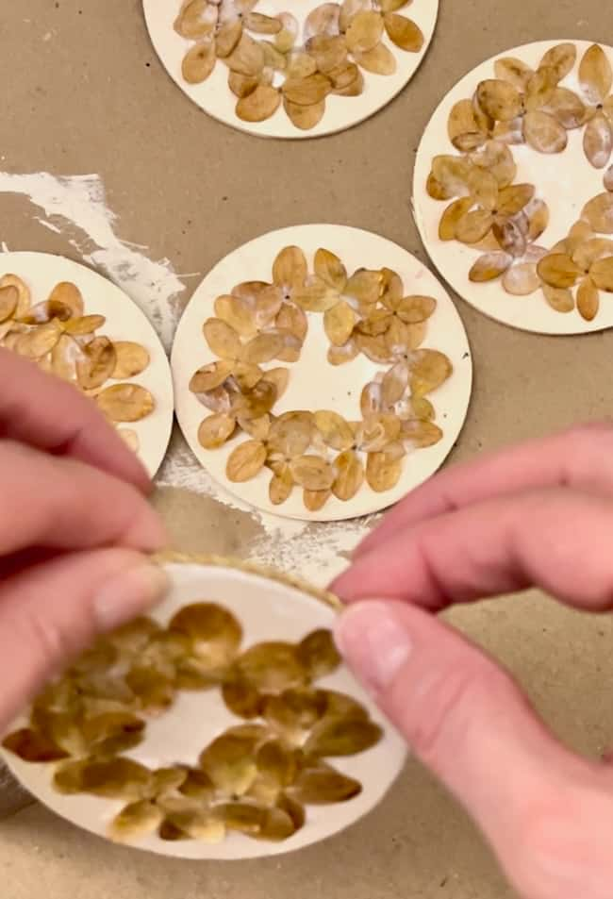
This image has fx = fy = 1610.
Please compute the straight-line distance between the seed-covered disc on table at <322, 373> and the spot at pixel <543, 50>. Answer in m. Just the number.

0.126

Report the depth value at the circular clay disc at <318, 369>. Answer in m. Just the number.

0.485

What's the z-distance of the seed-covered disc on table at <322, 373> from the camera? Answer in m. Just the number.

0.485

Tell me the distance from the viewpoint to the spot at pixel <292, 15>. Answer in m. Just the number.

0.507

How far away does the spot at pixel <543, 50> sit from the point where this was shot? Answer in m. Just the number.

0.506

